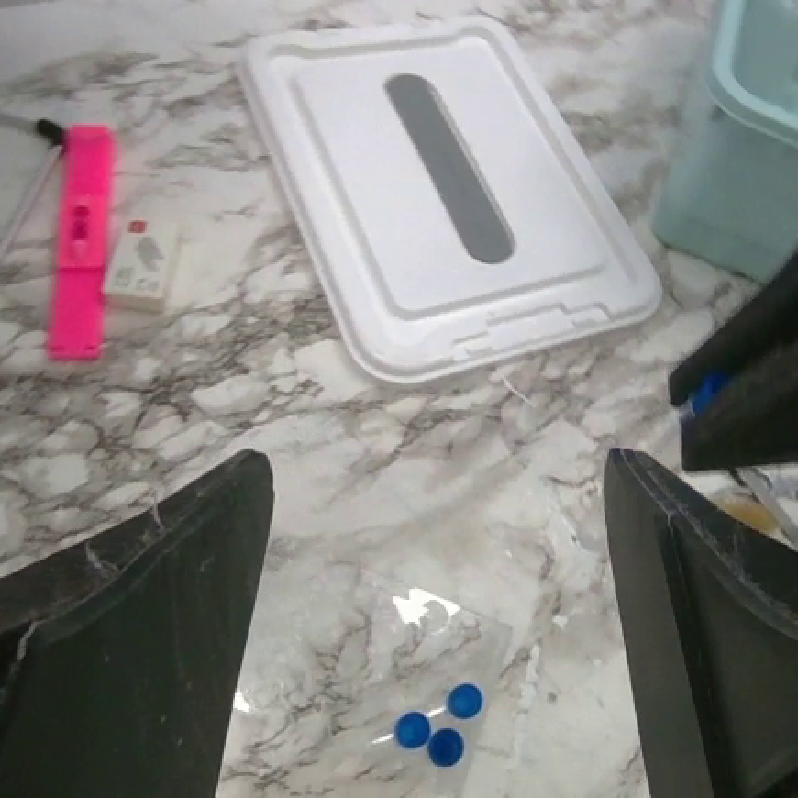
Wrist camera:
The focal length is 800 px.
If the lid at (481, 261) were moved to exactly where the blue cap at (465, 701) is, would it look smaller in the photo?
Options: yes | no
no

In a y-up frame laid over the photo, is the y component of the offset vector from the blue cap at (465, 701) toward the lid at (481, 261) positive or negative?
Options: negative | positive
positive

